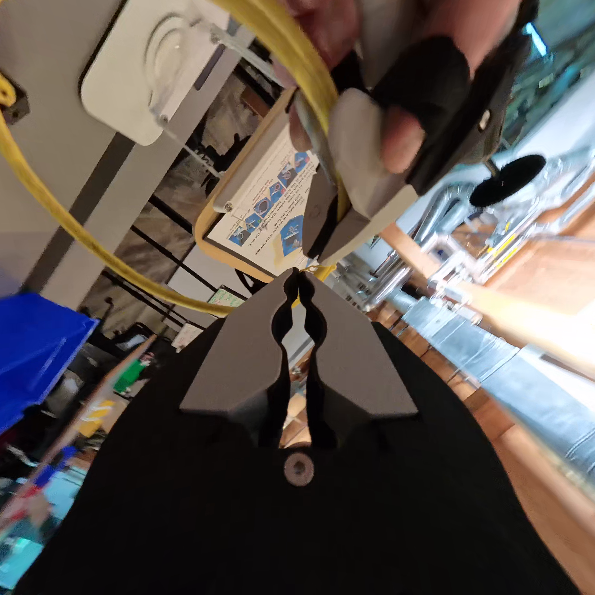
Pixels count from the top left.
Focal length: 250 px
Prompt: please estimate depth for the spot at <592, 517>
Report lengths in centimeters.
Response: 145.7

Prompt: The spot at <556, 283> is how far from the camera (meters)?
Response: 2.511

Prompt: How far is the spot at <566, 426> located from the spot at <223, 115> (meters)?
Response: 3.174

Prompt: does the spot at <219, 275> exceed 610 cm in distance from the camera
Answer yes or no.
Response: No

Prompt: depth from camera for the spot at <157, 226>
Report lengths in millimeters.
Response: 2724

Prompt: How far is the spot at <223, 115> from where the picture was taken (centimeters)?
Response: 226.2

